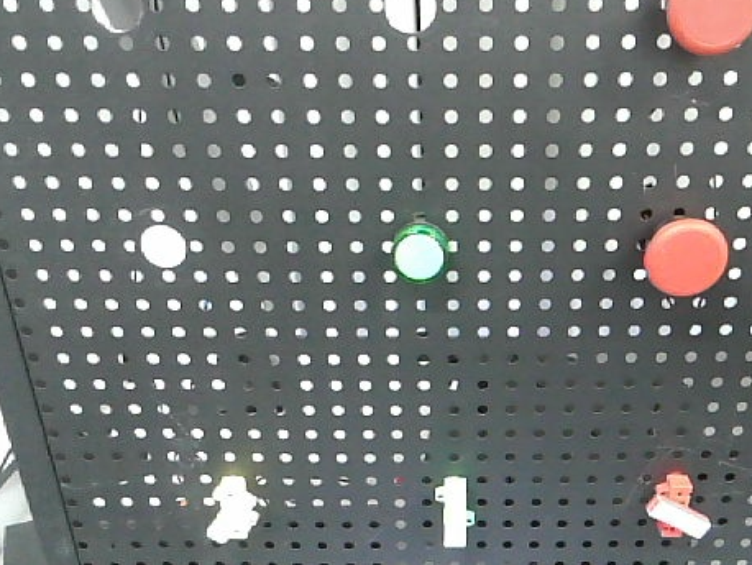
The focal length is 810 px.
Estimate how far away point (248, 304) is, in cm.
41.1
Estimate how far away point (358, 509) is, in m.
0.471
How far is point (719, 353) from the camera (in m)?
0.430
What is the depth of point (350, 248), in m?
0.401
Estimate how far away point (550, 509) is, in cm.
47.3
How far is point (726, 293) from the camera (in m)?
0.412
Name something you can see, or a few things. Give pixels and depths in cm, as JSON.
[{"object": "green round push button", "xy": [421, 253], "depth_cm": 38.9}]
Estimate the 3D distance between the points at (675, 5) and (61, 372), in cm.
35.6
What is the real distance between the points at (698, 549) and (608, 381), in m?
0.136
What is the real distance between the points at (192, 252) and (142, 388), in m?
0.089
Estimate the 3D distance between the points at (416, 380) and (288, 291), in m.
0.082
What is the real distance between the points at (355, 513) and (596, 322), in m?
0.180
